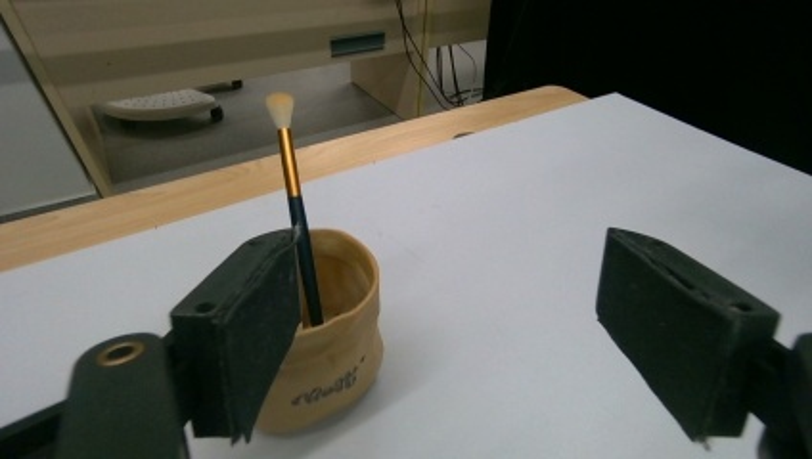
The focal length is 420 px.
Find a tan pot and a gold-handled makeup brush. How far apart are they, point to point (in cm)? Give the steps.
Tan pot: pixel (330, 366), depth ≈ 19.2 cm
Gold-handled makeup brush: pixel (280, 115), depth ≈ 20.8 cm
Offset in the image plane ≈ 12.4 cm
Depth offset = 20.8 − 19.2 = 1.6 cm
Straight-line distance = √(offset in the image plane² + depth offset²) = √(12.4² + 1.6²) = 12.5 cm
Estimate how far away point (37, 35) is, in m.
1.00
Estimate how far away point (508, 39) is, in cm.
138.8
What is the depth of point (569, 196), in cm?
39.1
